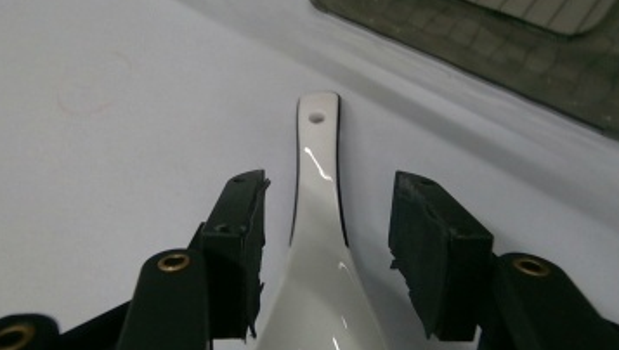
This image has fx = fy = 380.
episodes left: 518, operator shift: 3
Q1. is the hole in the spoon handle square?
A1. No, it's rounded.

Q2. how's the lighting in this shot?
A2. A bit dim, with soft shadows.

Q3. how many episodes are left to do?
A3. There are 518 episodes left.

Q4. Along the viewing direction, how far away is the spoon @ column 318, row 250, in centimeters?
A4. 10.4 centimetres

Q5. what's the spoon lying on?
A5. It's on a plain, pale, smooth surface.

